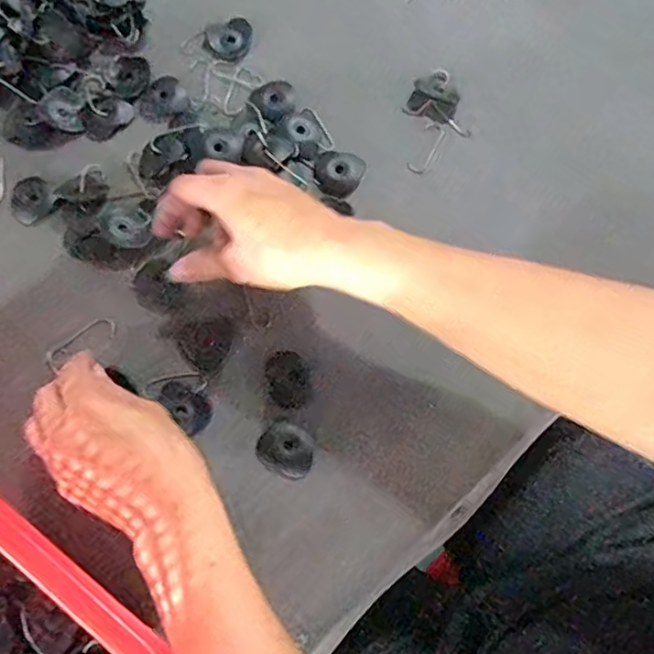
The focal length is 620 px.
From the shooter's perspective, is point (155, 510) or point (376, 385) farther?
point (376, 385)

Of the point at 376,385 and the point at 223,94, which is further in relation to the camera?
the point at 223,94

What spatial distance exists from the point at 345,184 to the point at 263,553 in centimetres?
25.7

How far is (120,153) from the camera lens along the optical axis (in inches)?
17.85

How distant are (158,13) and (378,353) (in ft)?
1.061

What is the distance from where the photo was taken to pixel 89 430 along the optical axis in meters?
0.315

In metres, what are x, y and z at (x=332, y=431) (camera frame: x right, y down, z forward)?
(0.003, 0.068, 0.400)

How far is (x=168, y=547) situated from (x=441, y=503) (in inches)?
6.74

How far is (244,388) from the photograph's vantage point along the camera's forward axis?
0.400m

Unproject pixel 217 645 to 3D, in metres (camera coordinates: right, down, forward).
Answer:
(-0.050, 0.146, 0.282)

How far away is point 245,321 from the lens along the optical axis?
413 mm

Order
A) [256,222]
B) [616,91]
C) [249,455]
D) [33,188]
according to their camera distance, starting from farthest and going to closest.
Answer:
[616,91] > [33,188] > [249,455] > [256,222]

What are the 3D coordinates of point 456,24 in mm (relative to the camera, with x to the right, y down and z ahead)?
(104, -244, 498)

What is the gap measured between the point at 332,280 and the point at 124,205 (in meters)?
0.186

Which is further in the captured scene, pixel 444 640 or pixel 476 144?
pixel 476 144

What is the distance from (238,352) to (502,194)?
0.234 m

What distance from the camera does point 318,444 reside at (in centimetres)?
39.6

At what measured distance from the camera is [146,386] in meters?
0.397

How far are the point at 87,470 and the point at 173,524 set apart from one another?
54 millimetres

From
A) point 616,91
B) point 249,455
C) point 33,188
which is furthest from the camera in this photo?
point 616,91

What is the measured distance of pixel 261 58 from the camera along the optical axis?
1.577 feet

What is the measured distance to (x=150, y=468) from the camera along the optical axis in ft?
1.027

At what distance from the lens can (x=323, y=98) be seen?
473 millimetres
